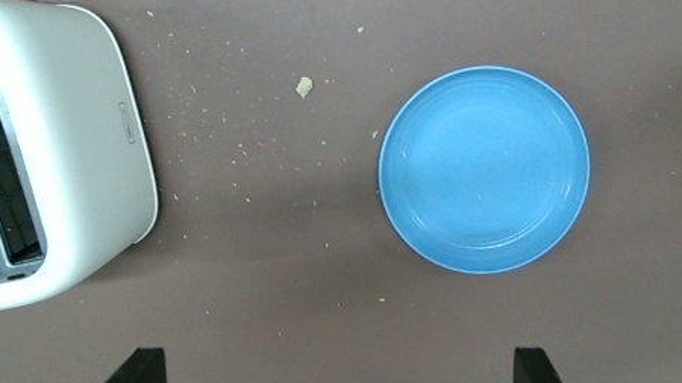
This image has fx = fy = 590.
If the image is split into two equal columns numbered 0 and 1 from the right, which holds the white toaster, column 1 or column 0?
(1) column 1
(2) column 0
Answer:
1
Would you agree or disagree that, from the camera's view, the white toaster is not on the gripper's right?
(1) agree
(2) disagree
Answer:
1
